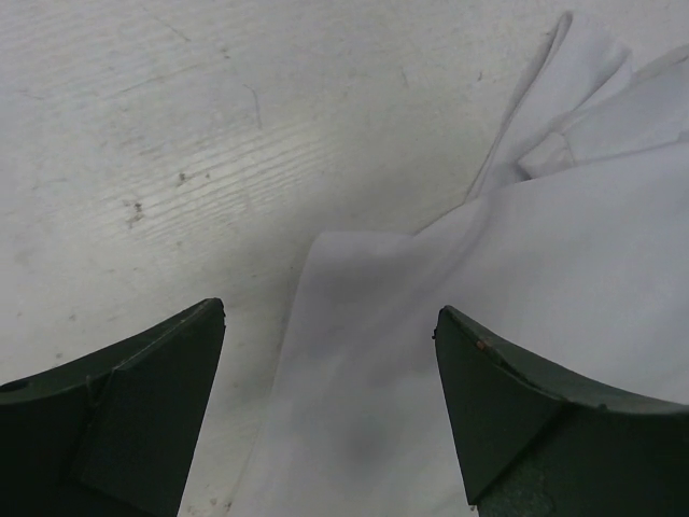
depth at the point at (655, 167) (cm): 20.9
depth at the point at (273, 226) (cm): 19.4
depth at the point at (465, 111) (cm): 19.5
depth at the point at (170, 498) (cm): 10.6
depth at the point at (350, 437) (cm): 21.4
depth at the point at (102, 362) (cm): 8.9
